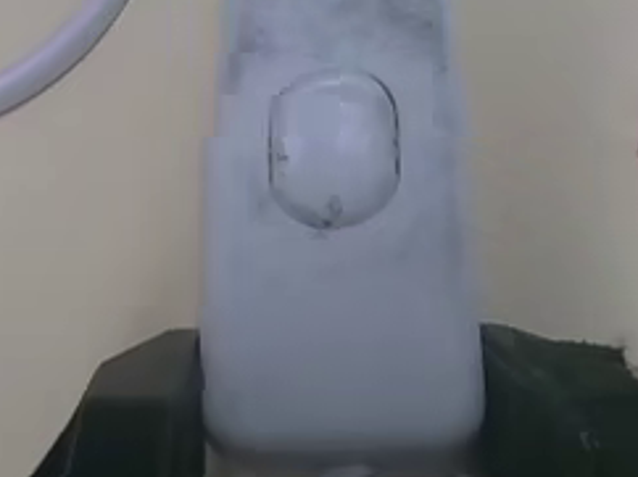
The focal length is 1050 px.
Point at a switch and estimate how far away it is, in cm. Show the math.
Position in the image: (344, 198)
Endpoints: (267, 148), (399, 148)
Apparent span = 399 - 267 = 132 px
Real span ≈ 1.3 cm
Distance from the camera = focal length · real span / apparent span = 1050 · 1.3 / 132 = 10.3 cm
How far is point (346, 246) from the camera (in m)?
0.098
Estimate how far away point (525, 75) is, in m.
0.111
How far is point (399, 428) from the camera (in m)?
0.094
